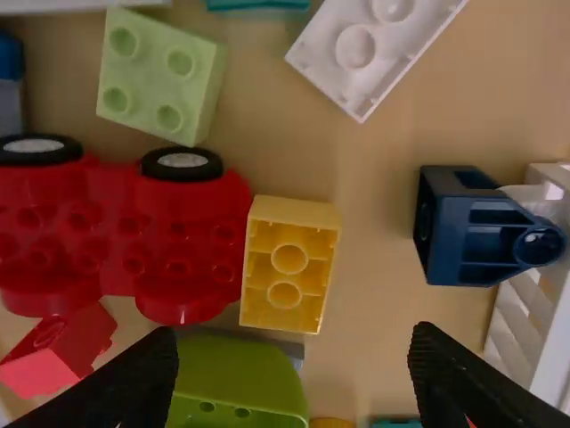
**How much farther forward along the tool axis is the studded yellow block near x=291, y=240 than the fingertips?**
approximately 1.3 inches

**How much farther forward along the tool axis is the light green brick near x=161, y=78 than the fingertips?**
approximately 1.5 inches

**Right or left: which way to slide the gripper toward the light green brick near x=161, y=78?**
left

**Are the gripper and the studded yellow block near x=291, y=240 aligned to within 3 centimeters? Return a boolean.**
true

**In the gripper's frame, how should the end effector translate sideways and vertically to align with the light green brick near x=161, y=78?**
left 1.5 inches, then up 2.5 inches

